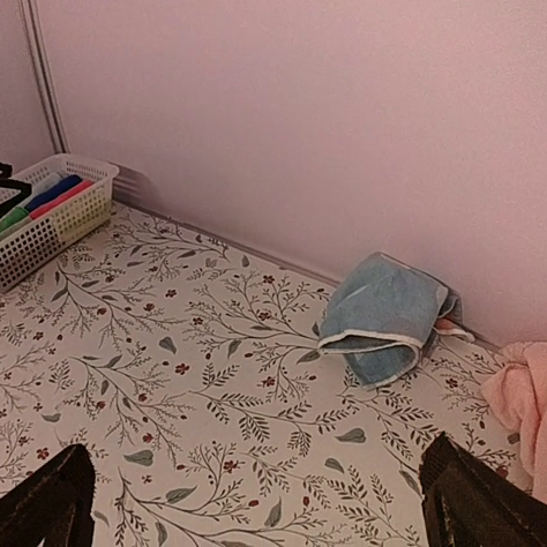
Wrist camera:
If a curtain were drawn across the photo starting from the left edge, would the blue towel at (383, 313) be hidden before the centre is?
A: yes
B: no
B
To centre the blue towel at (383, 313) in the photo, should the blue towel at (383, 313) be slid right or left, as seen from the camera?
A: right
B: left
B
